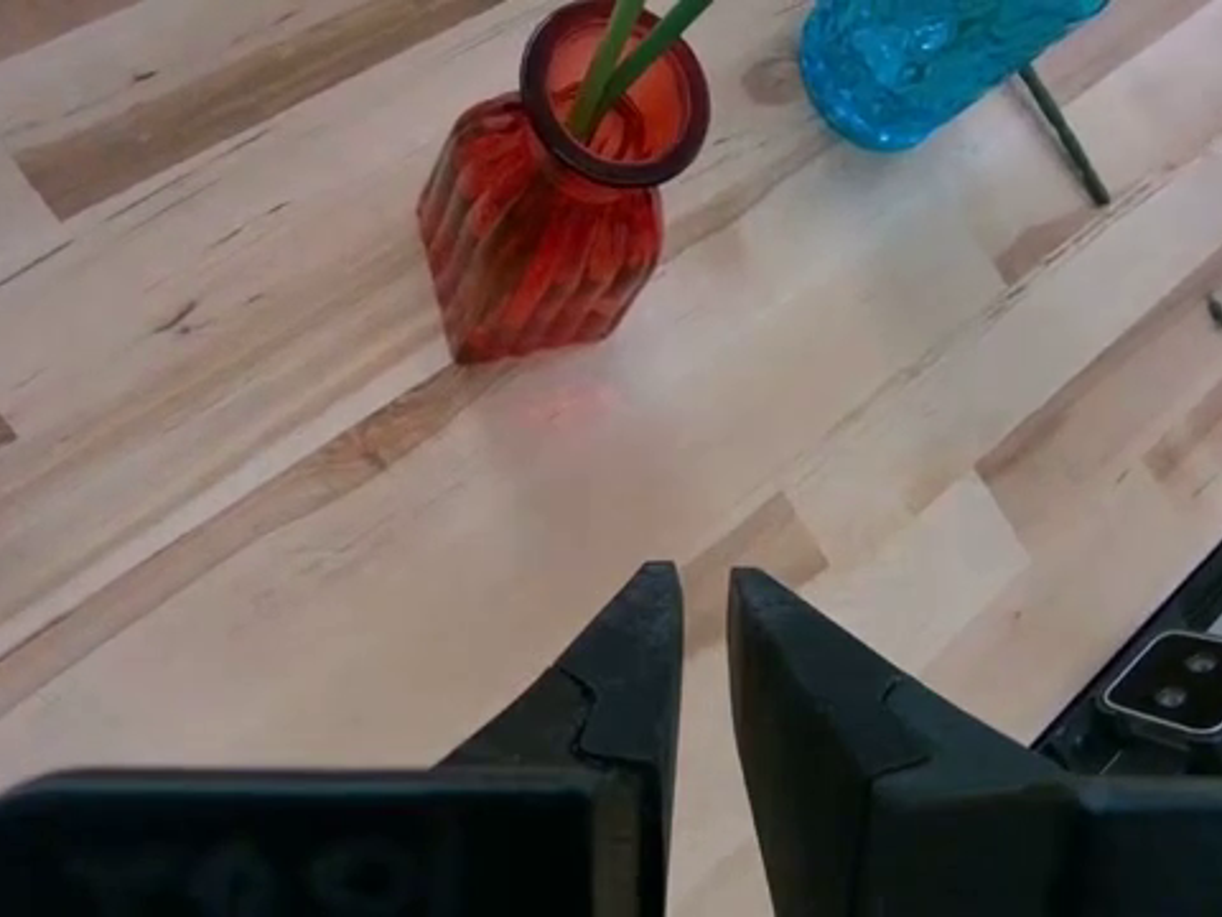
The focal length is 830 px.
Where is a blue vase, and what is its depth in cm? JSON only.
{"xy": [905, 59], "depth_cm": 25.8}
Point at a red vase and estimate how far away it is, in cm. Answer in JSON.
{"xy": [538, 207], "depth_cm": 17.5}
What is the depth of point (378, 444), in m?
0.242
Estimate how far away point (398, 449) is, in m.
0.244
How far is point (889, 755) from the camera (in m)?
0.061
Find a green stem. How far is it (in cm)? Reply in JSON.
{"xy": [576, 113], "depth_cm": 16.2}
